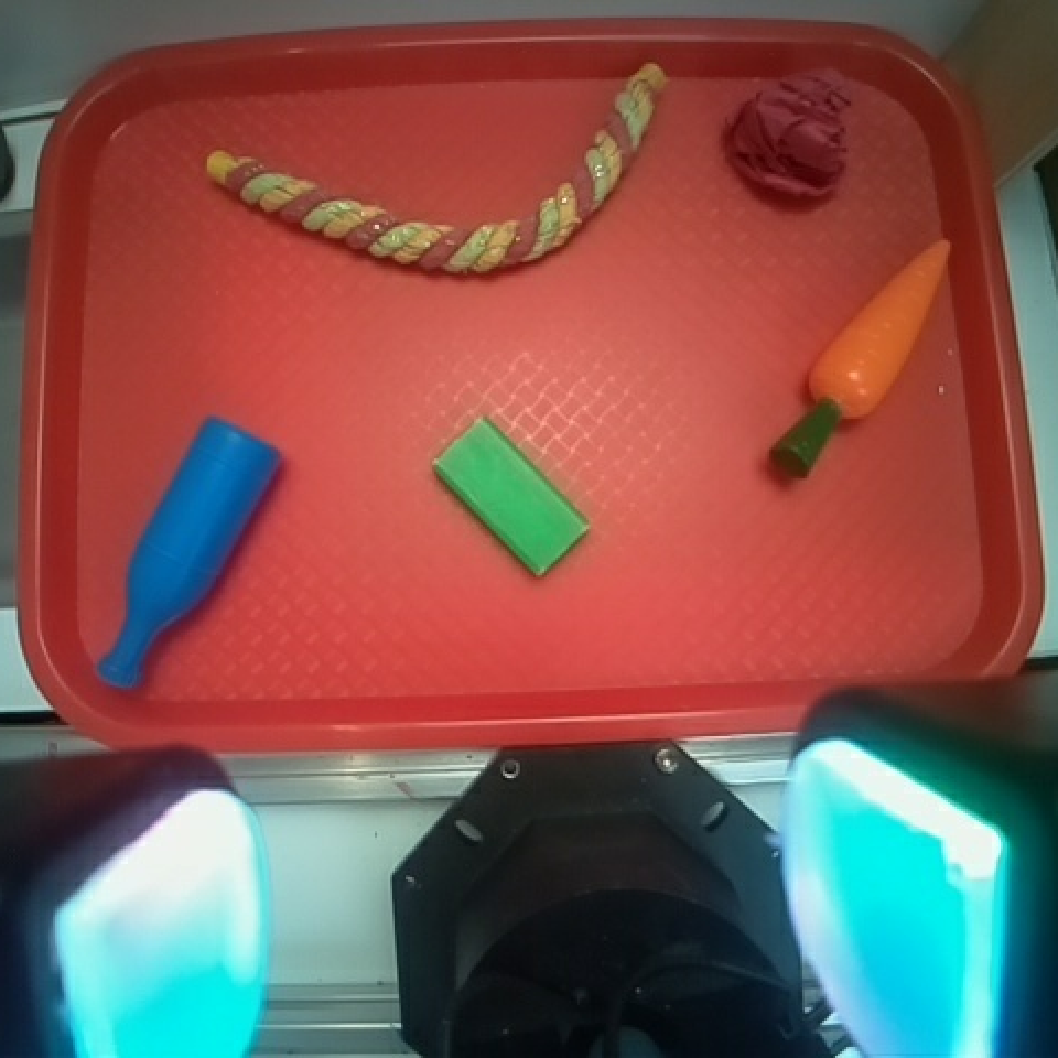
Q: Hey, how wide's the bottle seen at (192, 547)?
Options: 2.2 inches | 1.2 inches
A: 1.2 inches
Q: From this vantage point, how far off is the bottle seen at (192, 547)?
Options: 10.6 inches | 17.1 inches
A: 10.6 inches
